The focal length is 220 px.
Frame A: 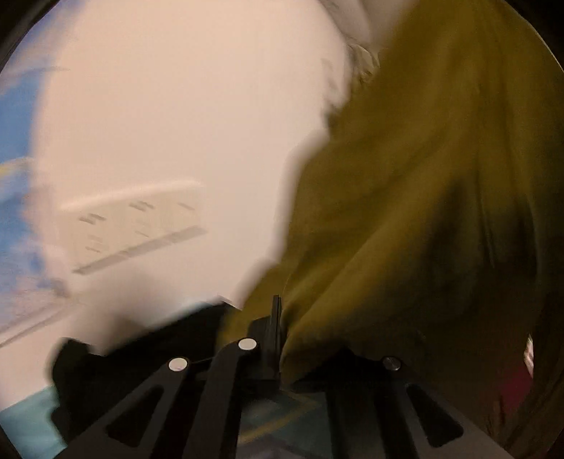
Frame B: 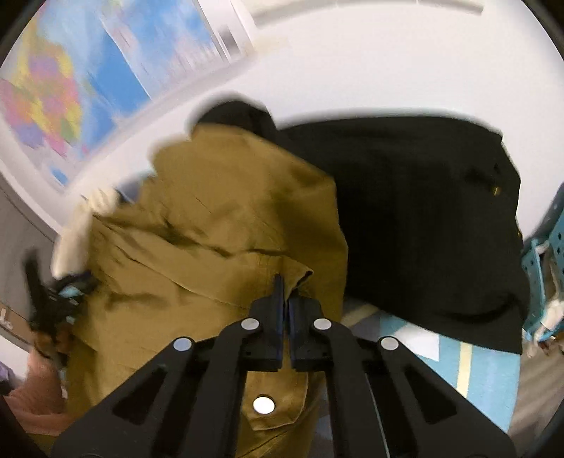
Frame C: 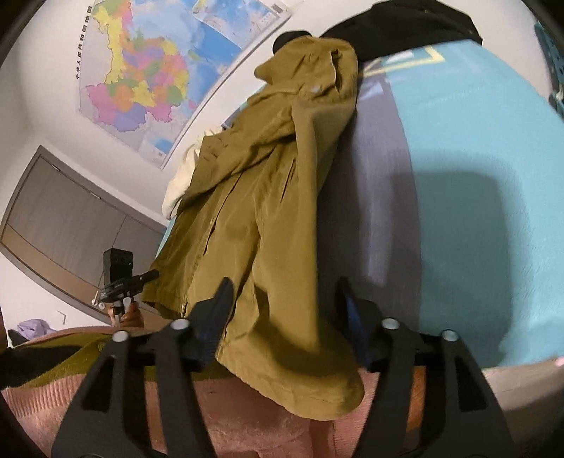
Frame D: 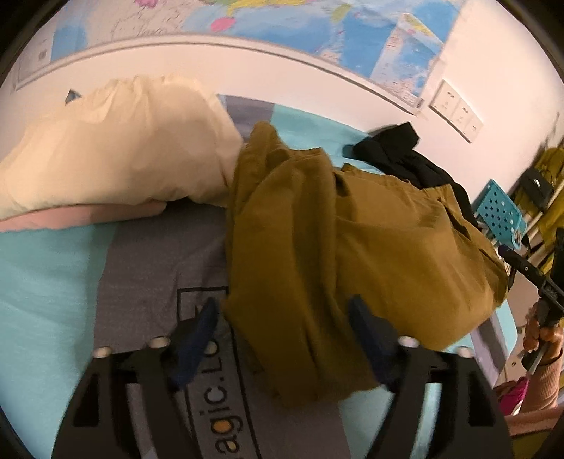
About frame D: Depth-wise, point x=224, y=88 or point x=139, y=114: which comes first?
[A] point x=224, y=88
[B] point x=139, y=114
B
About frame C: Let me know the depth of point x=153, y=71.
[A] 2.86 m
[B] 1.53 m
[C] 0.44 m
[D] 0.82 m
C
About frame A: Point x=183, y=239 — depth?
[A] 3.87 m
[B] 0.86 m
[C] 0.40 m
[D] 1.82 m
C
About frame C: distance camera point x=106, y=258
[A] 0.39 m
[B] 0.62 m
A
